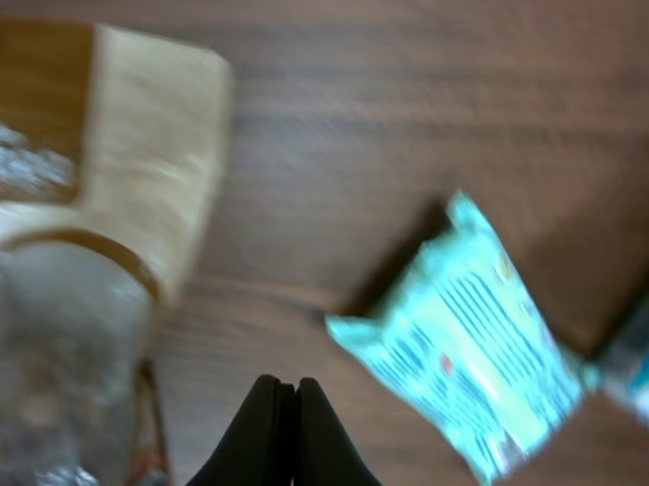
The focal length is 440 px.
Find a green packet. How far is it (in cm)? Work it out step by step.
Position in the image: (452, 343)
Edge pixels: (410, 404), (527, 293)
Size in pixels = √((527 - 410)² + (404 - 293)²) = 161 px
Actual size ≈ 6.5 cm
Distance = focal length × actual size / size in pixels = 440 × 6.5 / 161 = 17.8 cm
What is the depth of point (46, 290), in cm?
14.6
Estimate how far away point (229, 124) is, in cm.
17.2
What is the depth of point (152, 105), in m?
0.15
